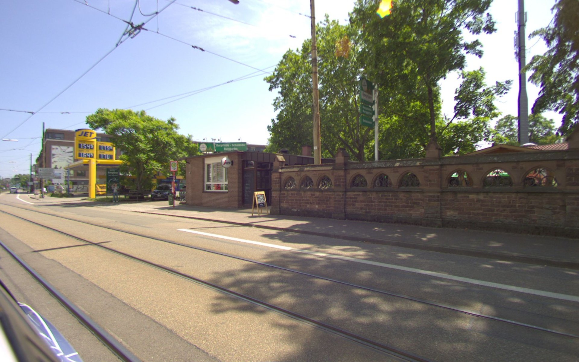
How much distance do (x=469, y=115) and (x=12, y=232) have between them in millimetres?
18229

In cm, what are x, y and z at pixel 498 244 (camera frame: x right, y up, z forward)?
(550, -162, 777)

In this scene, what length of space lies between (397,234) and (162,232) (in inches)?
327

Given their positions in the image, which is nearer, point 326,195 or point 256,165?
point 326,195

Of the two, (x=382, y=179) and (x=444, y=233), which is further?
(x=382, y=179)

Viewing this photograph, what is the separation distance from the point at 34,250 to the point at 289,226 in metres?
7.99

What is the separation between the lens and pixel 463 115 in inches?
480

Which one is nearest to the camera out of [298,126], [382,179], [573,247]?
[573,247]

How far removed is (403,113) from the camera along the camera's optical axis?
1330 cm

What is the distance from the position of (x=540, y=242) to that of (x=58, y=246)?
12.8m

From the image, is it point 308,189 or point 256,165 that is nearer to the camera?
point 308,189

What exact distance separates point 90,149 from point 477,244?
39.3 m

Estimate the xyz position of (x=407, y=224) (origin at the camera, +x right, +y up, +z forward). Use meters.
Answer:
(4.22, -1.50, 10.36)

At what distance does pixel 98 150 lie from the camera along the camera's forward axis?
117 ft

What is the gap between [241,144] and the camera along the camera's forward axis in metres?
20.2

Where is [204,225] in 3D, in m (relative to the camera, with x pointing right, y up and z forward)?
(-3.67, -2.01, 13.74)

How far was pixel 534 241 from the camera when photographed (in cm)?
799

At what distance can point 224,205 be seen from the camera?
1888cm

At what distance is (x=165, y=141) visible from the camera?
96.0 feet

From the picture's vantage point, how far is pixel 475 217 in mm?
9117

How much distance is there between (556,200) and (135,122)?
30.1 metres

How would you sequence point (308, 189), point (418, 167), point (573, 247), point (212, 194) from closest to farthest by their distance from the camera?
point (573, 247), point (418, 167), point (308, 189), point (212, 194)

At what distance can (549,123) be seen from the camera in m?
69.3
